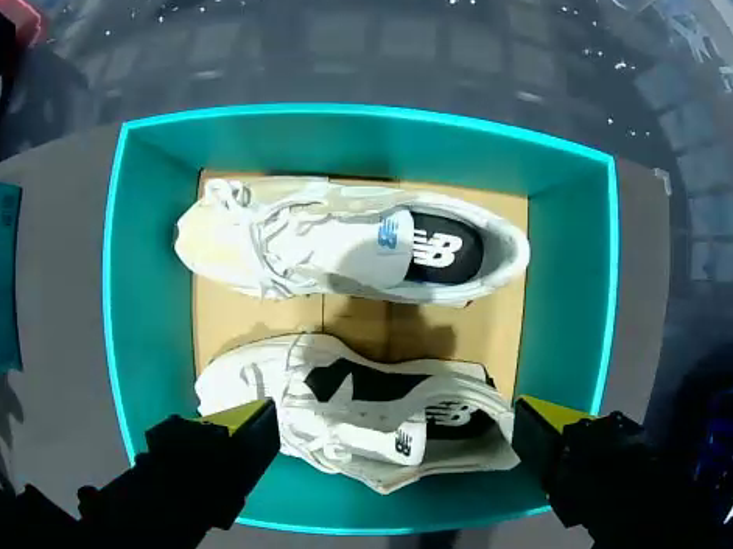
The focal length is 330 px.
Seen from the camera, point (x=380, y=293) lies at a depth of 26 cm.
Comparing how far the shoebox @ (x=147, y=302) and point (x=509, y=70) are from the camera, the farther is point (x=509, y=70).
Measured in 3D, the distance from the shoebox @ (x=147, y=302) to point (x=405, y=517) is 27 cm.
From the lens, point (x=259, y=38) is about 32 cm away.
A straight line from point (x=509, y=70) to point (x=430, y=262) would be 29 cm long.
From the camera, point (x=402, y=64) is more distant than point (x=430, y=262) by 7 cm.
